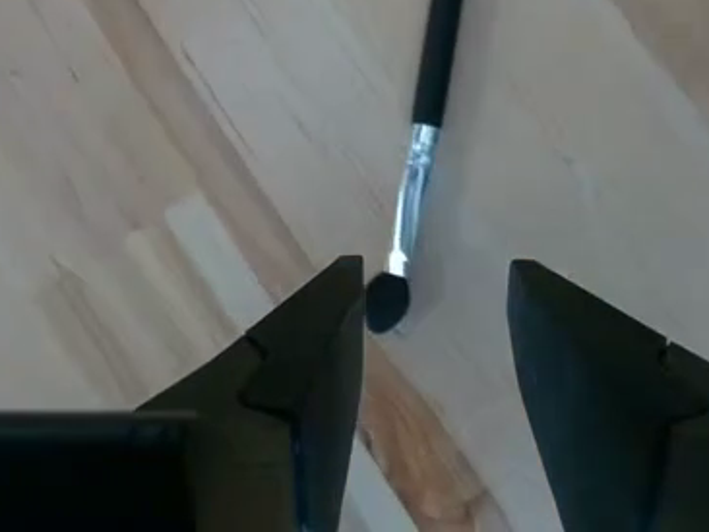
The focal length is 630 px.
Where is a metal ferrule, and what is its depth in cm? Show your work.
Pixel: (423, 146)
Endpoints: (395, 273), (427, 124)
Span in the image = √((427 − 395)² + (273 − 124)²) = 152 px
True span ≈ 3.2 cm
Depth = focal length × true span ÷ span in the image = 630 × 3.2 ÷ 152 = 13.3 cm
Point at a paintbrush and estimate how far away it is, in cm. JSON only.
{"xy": [388, 293], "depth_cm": 12.6}
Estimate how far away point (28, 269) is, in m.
0.129
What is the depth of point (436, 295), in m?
0.128
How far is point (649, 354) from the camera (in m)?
0.070
